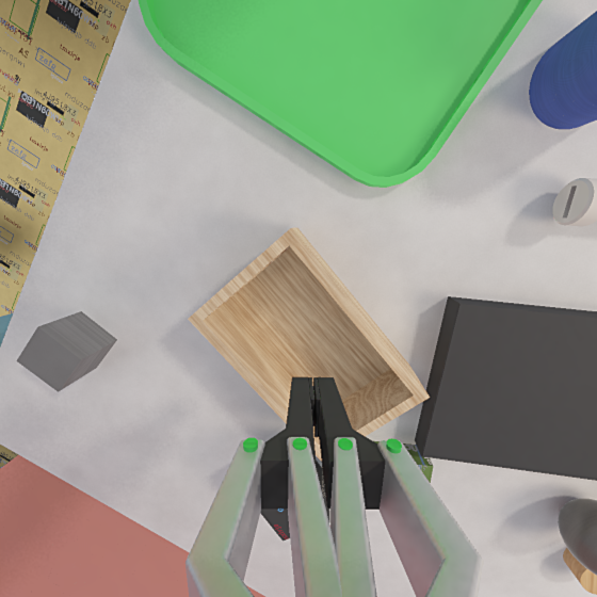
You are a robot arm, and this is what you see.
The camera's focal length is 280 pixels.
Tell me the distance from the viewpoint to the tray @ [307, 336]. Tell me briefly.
It's roughly 24.4 cm from the lens.
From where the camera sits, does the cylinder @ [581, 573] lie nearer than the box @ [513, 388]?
no
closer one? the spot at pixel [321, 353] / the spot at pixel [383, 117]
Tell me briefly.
The spot at pixel [383, 117], it seems.
